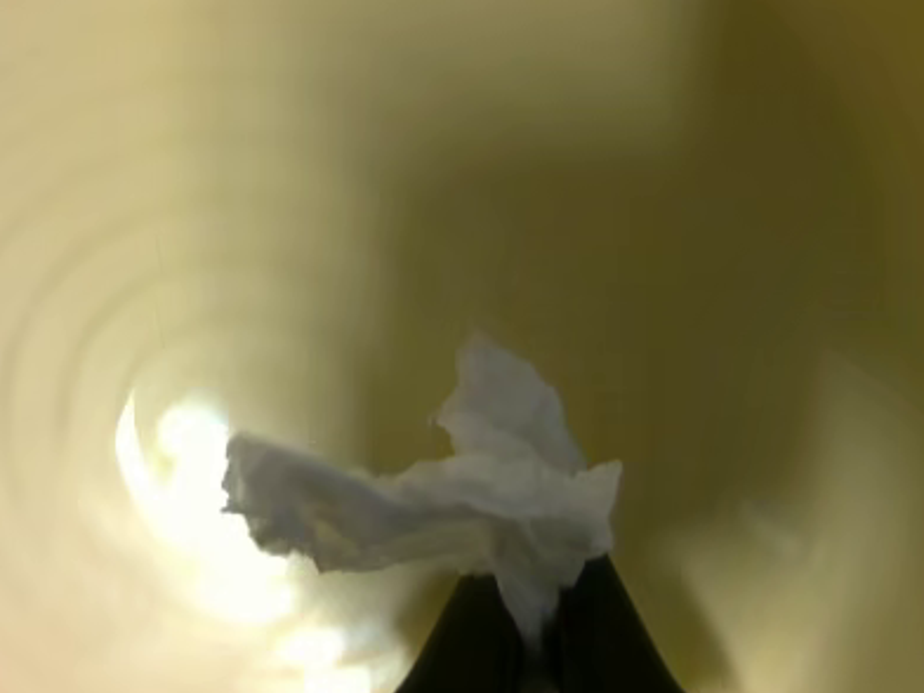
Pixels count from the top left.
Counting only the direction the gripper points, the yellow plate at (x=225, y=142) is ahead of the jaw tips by 2 centimeters.
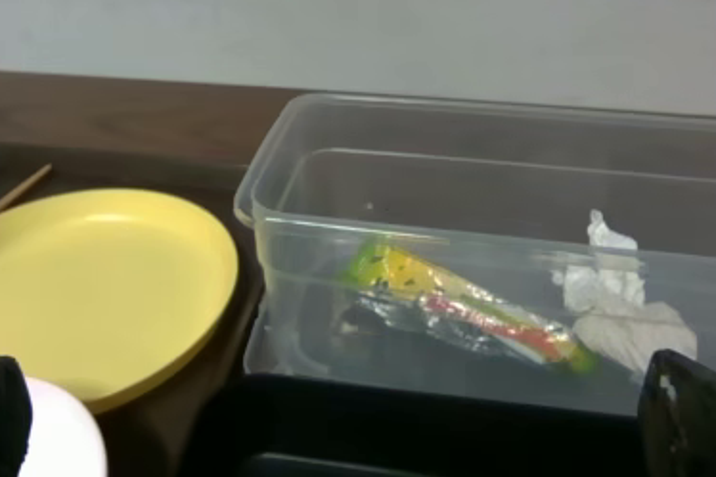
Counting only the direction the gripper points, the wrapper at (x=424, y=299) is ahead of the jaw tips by 16 centimeters.
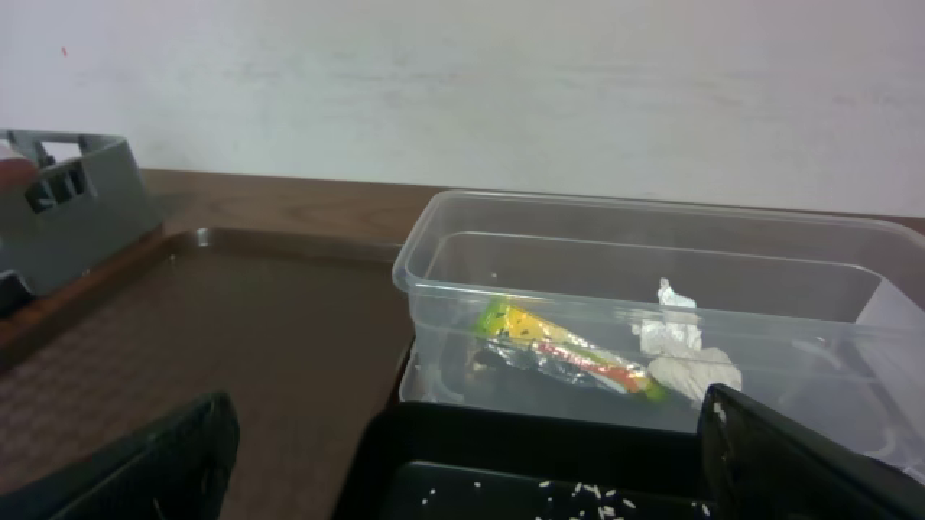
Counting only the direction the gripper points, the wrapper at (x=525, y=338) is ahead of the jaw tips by 16 centimeters.
